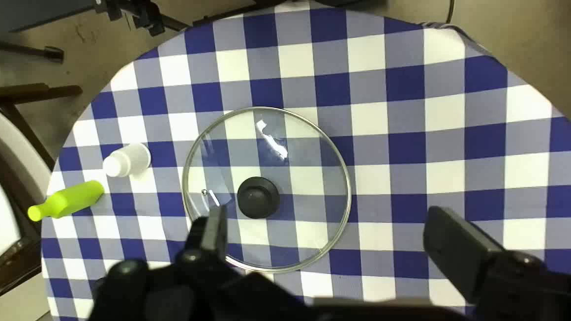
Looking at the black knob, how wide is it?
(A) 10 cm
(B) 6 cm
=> B
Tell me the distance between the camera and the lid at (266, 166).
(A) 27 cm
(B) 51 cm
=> B
